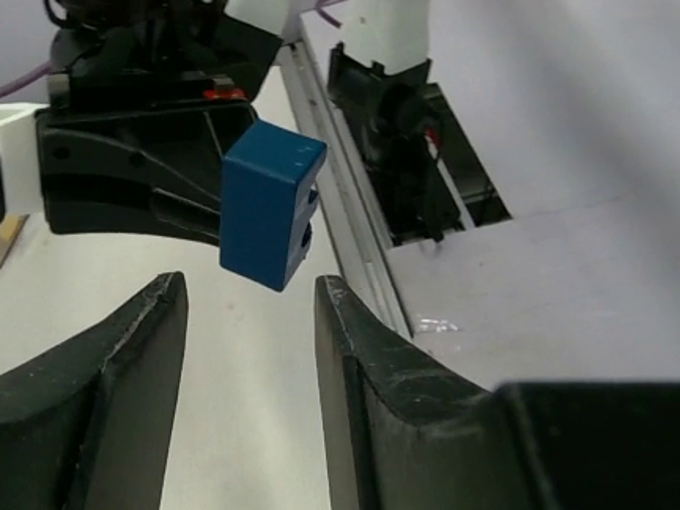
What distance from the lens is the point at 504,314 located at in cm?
54.8

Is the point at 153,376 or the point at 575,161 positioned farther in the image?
the point at 575,161

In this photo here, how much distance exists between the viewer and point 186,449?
0.507 m

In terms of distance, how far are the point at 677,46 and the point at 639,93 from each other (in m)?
0.089

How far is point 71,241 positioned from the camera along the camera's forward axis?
0.642m

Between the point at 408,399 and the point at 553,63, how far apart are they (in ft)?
2.360

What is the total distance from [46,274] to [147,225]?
404 mm

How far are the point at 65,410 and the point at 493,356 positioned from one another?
49.0 centimetres

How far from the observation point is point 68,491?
2.58 inches

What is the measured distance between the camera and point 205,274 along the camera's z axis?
0.601 m

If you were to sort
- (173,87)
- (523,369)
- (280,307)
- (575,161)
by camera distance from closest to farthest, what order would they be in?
(173,87), (523,369), (280,307), (575,161)

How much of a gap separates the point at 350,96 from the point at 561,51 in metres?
0.321

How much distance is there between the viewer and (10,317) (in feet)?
1.953

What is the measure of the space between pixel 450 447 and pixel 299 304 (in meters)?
0.530

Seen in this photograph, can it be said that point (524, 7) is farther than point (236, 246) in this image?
Yes

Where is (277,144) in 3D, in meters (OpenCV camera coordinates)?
(-0.023, -0.041, 0.224)

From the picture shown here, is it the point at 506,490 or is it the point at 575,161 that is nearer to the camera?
the point at 506,490

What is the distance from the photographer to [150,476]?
109 mm

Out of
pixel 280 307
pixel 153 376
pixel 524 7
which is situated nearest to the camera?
pixel 153 376

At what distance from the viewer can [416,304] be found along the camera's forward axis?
55.9cm

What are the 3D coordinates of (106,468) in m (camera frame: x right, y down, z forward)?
(-0.031, 0.028, 0.080)

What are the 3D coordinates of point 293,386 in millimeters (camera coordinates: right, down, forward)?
(-40, 111, 530)

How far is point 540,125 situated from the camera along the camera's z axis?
0.668m
